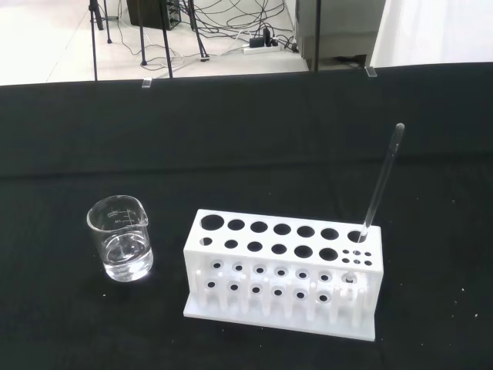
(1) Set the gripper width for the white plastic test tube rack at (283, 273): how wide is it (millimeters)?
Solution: 131
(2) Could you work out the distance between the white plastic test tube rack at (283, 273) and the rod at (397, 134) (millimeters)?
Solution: 205
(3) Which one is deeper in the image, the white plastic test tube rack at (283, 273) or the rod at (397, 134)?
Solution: white plastic test tube rack
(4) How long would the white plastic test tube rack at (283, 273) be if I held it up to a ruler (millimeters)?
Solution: 226
